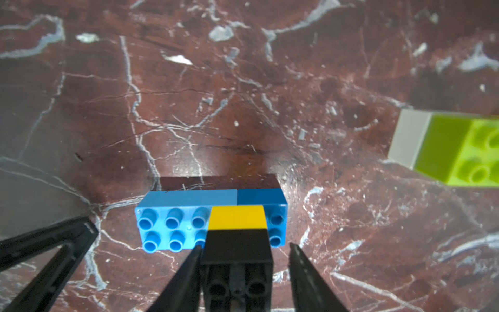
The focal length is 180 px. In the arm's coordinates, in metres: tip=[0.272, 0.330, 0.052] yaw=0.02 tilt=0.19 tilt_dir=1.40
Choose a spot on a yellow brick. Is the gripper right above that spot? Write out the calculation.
Yellow brick: at (236, 217)
Where the gripper would land: (247, 253)
Error right in the picture ≈ -0.006 m
Error up in the picture ≈ 0.021 m
Picture right, in the arm's axes = (cos(yaw), sin(yaw)) = (cos(0.02), sin(0.02)) = (1.000, 0.020)
Picture up, in the arm's axes = (-sin(yaw), cos(yaw)) = (-0.020, 1.000)
Move = error right × picture right + error up × picture up = -0.006 × (1.000, 0.020) + 0.021 × (-0.020, 1.000) = (-0.006, 0.021) m
Goal = tip + move = (0.272, 0.330) + (-0.006, 0.021) = (0.266, 0.351) m
Distance to move = √((-0.006)² + 0.021²) = 0.022 m
Lined up (within 0.02 m)? 0.022 ≥ 0.02, so no
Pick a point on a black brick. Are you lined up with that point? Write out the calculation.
Black brick: at (237, 247)
Where the gripper would land: (247, 253)
Error right in the picture ≈ -0.005 m
Error up in the picture ≈ 0.017 m
Picture right, in the arm's axes = (cos(yaw), sin(yaw)) = (cos(0.02), sin(0.02)) = (1.000, 0.020)
Picture up, in the arm's axes = (-sin(yaw), cos(yaw)) = (-0.020, 1.000)
Move = error right × picture right + error up × picture up = -0.005 × (1.000, 0.020) + 0.017 × (-0.020, 1.000) = (-0.005, 0.017) m
Goal = tip + move = (0.272, 0.330) + (-0.005, 0.017) = (0.267, 0.347) m
Distance to move = √((-0.005)² + 0.017²) = 0.018 m
Lined up (within 0.02 m)? 0.018 < 0.02, so yes
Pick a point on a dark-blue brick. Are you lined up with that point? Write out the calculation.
Dark-blue brick: at (260, 195)
Where the gripper would land: (247, 253)
Error right in the picture ≈ 0.010 m
Error up in the picture ≈ 0.017 m
Picture right, in the arm's axes = (cos(yaw), sin(yaw)) = (cos(0.02), sin(0.02)) = (1.000, 0.020)
Picture up, in the arm's axes = (-sin(yaw), cos(yaw)) = (-0.020, 1.000)
Move = error right × picture right + error up × picture up = 0.010 × (1.000, 0.020) + 0.017 × (-0.020, 1.000) = (0.010, 0.017) m
Goal = tip + move = (0.272, 0.330) + (0.010, 0.017) = (0.282, 0.347) m
Distance to move = √(0.010² + 0.017²) = 0.01972 m
Lined up (within 0.02 m)? 0.01972 < 0.02, so yes
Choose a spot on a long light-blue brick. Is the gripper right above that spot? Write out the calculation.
Long light-blue brick: at (175, 213)
Where the gripper would land: (247, 253)
Error right in the picture ≈ -0.043 m
Error up in the picture ≈ 0.012 m
Picture right, in the arm's axes = (cos(yaw), sin(yaw)) = (cos(0.02), sin(0.02)) = (1.000, 0.020)
Picture up, in the arm's axes = (-sin(yaw), cos(yaw)) = (-0.020, 1.000)
Move = error right × picture right + error up × picture up = -0.043 × (1.000, 0.020) + 0.012 × (-0.020, 1.000) = (-0.043, 0.011) m
Goal = tip + move = (0.272, 0.330) + (-0.043, 0.011) = (0.229, 0.341) m
Distance to move = √((-0.043)² + 0.011²) = 0.044 m
Lined up (within 0.02 m)? 0.044 ≥ 0.02, so no
